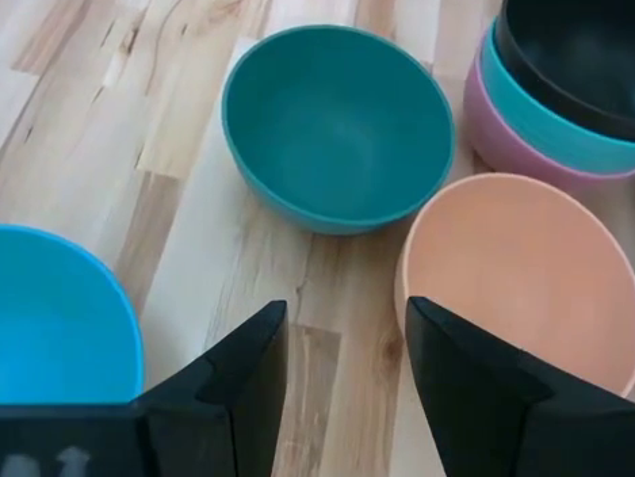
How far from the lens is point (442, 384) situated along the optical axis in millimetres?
84

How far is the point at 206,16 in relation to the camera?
1.238 feet

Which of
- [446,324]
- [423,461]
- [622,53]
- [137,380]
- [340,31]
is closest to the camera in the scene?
[446,324]

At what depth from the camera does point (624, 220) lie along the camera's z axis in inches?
14.90

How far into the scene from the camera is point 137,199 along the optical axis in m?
0.305

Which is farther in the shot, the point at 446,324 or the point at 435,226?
the point at 435,226

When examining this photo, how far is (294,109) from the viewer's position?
335 mm

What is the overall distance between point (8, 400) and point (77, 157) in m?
0.165

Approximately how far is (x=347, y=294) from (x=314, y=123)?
13.6 centimetres

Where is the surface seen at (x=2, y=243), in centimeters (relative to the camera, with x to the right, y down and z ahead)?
(-15.9, 0.2, 21.4)

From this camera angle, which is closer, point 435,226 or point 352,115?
point 435,226

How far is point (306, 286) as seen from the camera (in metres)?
0.305

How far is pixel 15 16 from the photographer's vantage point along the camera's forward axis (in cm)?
34.2

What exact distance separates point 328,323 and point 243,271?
6.8cm

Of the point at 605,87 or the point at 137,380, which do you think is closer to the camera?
the point at 137,380

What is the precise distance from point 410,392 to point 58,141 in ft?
0.995

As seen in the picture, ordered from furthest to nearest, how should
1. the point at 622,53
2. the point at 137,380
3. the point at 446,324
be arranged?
the point at 622,53 > the point at 137,380 > the point at 446,324

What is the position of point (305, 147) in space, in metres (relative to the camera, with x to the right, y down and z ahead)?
(-0.010, -0.071, 0.340)

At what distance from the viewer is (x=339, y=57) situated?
1.040 feet

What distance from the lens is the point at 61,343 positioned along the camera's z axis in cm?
25.1

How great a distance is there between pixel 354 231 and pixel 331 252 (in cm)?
5.4

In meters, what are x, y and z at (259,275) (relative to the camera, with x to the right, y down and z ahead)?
(-0.040, 0.026, 0.302)

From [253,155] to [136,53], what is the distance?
0.463ft
